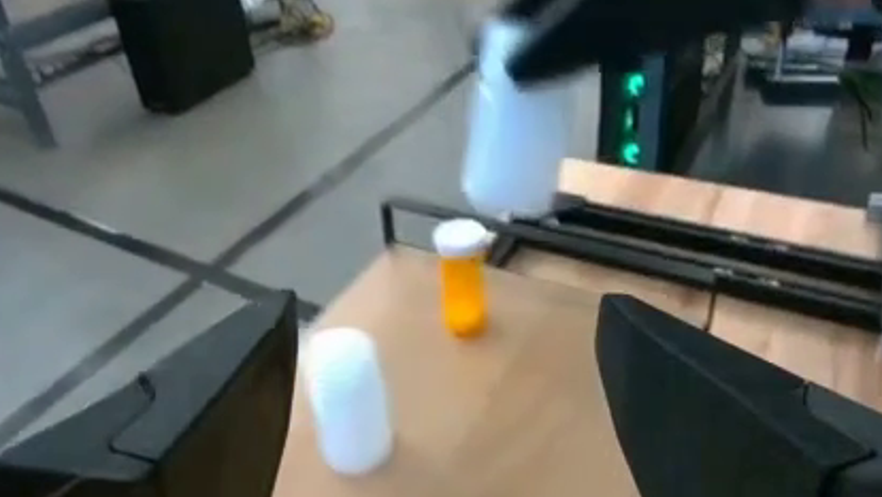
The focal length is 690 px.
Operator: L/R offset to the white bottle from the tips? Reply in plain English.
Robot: Best guess: 32 mm left.
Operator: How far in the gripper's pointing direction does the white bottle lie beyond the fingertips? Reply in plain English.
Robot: 148 mm or so.
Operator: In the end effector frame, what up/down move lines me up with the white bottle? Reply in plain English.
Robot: Just 118 mm down.
